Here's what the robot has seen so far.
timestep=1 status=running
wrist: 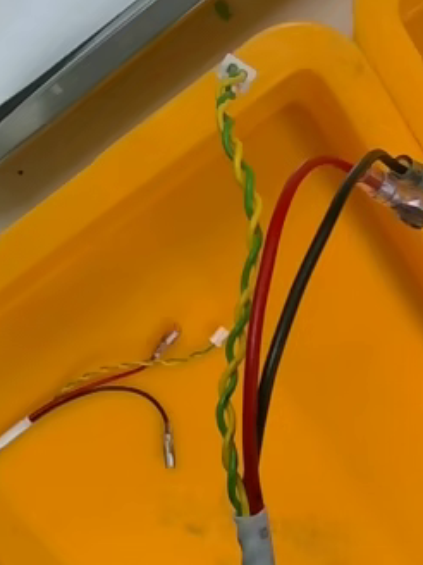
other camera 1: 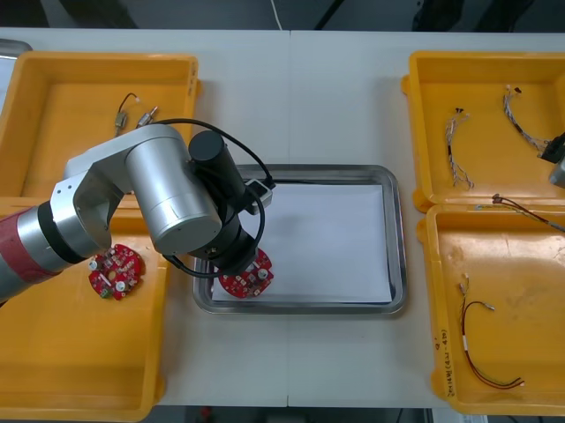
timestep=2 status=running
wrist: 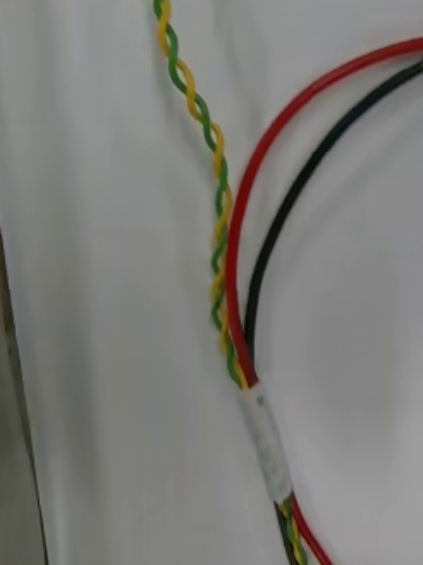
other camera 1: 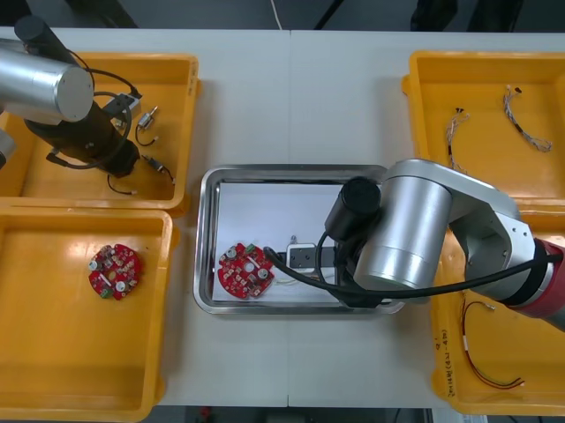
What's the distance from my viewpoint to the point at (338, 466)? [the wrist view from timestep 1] 31.9 centimetres.
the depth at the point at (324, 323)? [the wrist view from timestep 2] 11.8 centimetres.
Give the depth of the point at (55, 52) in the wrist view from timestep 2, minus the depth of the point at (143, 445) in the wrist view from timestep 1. -21.2 centimetres.
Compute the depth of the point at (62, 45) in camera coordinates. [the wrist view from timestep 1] 29.7 centimetres.
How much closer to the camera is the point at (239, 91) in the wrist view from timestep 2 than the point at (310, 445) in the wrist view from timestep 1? 20.7 centimetres.
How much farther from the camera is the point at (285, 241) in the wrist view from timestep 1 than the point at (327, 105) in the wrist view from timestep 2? 19.3 centimetres.
